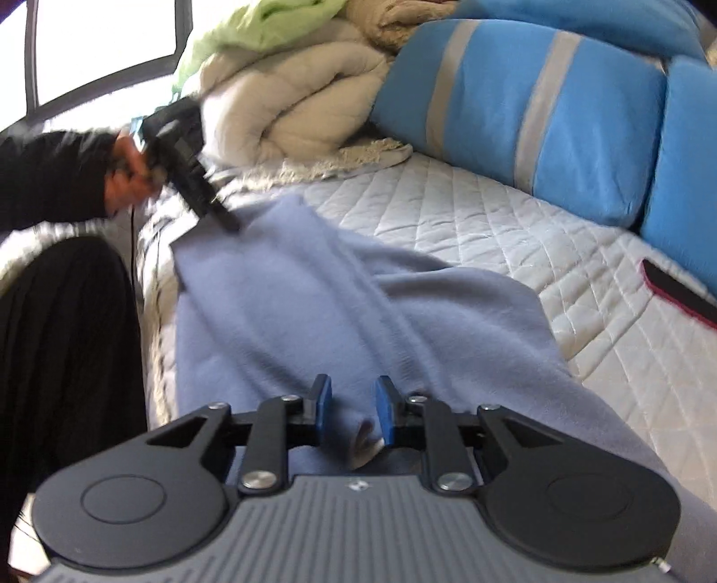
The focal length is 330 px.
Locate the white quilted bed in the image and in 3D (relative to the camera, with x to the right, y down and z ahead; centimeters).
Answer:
[493,224], at (16.8, -9.8, 37.6)

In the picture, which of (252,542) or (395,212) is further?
(395,212)

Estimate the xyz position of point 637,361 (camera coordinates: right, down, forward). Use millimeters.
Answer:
(222, 45, 190)

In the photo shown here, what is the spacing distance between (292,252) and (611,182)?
434mm

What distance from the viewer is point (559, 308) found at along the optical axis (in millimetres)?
239

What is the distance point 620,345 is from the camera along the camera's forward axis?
20.6 centimetres

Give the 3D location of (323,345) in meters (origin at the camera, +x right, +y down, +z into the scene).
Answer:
(-0.017, 0.021, 0.169)

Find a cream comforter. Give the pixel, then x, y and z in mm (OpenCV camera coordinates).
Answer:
(305,99), at (-110, -437, 607)

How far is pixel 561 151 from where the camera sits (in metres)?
0.393

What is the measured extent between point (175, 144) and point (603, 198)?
1.753 ft

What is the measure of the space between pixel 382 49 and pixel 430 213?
22.05 inches

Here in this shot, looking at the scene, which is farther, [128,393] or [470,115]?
[470,115]

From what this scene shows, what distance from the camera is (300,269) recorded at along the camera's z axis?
241mm

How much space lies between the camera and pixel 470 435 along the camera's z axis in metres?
0.082

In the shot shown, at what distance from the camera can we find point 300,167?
54.8 cm

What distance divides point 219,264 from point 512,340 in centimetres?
22.8

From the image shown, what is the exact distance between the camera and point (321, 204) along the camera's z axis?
0.445 meters

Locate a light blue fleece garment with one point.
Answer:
[291,314]

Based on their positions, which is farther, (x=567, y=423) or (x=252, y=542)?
(x=567, y=423)

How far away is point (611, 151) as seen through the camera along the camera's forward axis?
1.080ft
